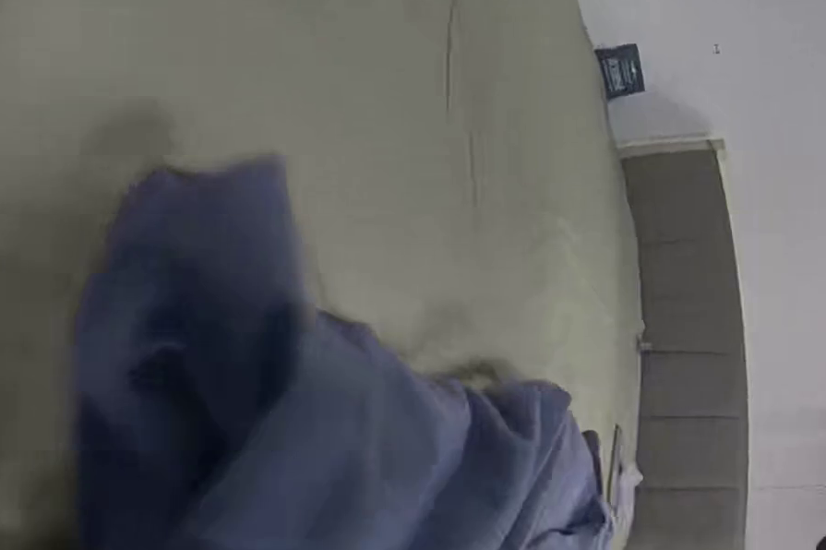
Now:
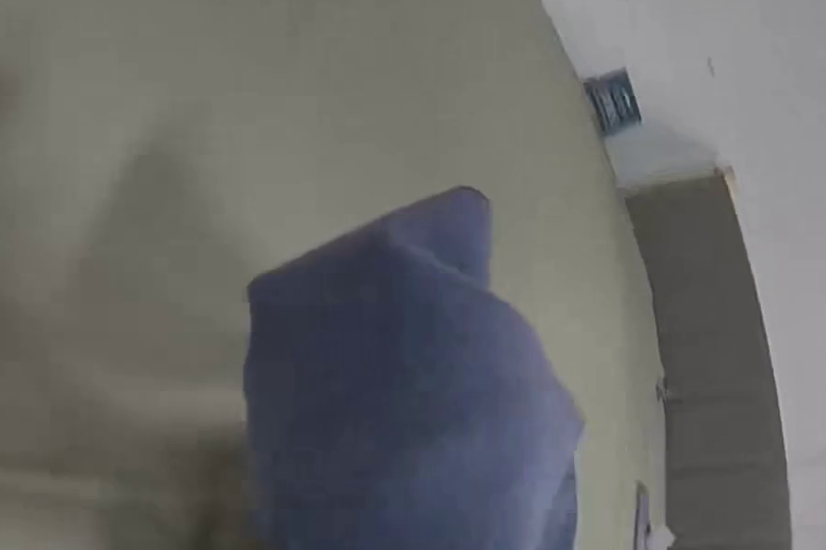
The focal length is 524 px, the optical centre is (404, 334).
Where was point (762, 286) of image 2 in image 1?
[739, 254]
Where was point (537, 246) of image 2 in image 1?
[562, 209]
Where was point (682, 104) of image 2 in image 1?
[684, 80]
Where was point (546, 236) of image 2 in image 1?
[568, 200]
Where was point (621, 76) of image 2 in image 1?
[631, 50]
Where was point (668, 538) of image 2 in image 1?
[637, 477]
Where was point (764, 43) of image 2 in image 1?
[770, 32]
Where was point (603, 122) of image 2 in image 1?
[609, 89]
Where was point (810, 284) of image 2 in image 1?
[785, 258]
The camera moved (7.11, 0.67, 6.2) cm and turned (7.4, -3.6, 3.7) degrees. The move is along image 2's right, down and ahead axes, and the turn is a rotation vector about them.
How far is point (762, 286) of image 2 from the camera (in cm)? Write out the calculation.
Same point in image 1: (739, 254)
Lens distortion: too large to triangulate
Depth ~ 179.7 cm
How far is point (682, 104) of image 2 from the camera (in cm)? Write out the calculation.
Same point in image 1: (684, 80)
Lens distortion: too large to triangulate
Depth ~ 116.0 cm
